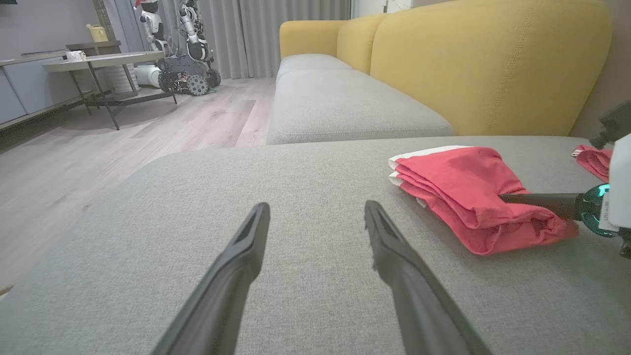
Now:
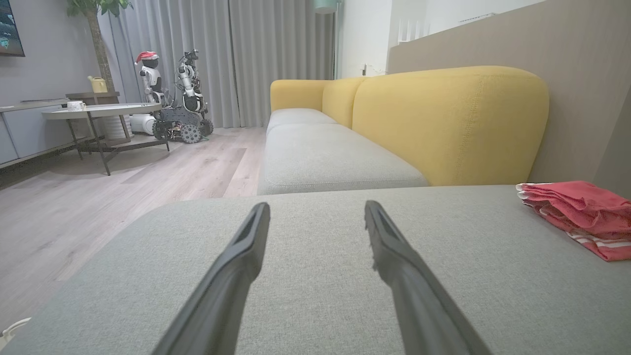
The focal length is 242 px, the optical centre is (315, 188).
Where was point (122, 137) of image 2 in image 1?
[129, 90]
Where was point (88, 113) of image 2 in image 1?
[89, 63]
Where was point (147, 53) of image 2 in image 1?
out of view
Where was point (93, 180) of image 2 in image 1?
[103, 135]
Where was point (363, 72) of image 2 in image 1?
[384, 8]
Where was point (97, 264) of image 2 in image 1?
[92, 217]
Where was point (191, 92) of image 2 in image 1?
[195, 38]
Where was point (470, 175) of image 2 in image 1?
[506, 125]
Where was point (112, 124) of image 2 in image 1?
[117, 77]
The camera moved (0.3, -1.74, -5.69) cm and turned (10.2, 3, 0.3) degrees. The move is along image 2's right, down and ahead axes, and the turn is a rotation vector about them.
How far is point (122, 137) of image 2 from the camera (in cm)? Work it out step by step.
Match in image 1: (129, 90)
Lens distortion: small
Without the rotation = (129, 90) rotated by (-10.2, -3, -0.3) degrees = (119, 135)
Parallax in x = 119 - 122 = -3 px, too small to triangulate
Depth by eye ≈ 271.4 cm
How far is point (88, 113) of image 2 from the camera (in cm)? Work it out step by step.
Match in image 1: (89, 63)
Lens distortion: too large to triangulate
Depth by eye ≈ 155.1 cm
